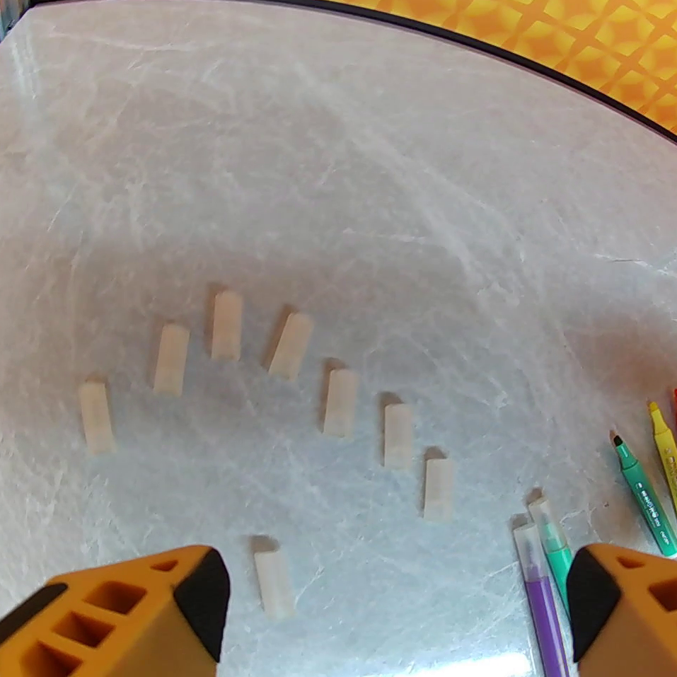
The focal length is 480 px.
Which sideways nudge to the eighth cap at (272, 583) is the risky one with the purple marker at (544, 611) nearby, right or left from the camera's view?
right
Which side of the purple marker at (544, 611) would I tap, left or right as seen in the image, to move it farther from the eighth cap at (272, 583)?
left
If a hand at the photo's centre reaches for the green marker at (558, 561), does it go left or right?
right
Which half of the photo would a careless crop have to discard to lose the green marker at (558, 561), right or left?
right
